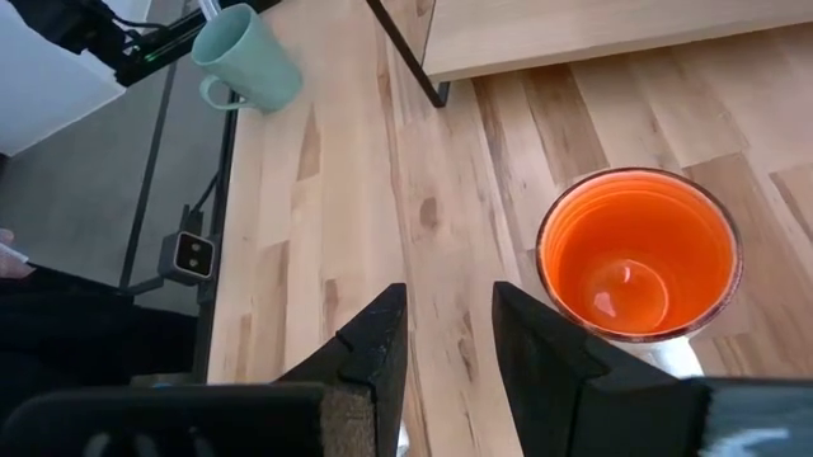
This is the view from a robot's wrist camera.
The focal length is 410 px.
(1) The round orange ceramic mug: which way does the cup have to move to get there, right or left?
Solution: right
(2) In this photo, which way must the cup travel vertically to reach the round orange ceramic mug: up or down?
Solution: down
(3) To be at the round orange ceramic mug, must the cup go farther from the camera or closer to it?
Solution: closer
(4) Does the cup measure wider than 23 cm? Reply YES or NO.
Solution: NO
